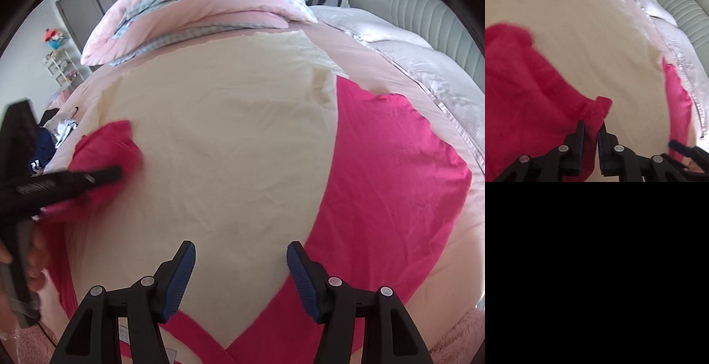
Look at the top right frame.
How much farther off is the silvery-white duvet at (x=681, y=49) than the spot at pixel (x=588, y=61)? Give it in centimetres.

36.1

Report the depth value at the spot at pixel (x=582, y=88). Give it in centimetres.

14.7

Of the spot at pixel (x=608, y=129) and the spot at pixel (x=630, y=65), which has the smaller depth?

spot at pixel (x=608, y=129)

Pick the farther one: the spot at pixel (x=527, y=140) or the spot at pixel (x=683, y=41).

spot at pixel (x=683, y=41)

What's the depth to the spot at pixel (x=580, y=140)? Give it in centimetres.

7.5

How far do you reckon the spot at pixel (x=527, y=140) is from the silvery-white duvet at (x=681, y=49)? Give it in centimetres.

70.8

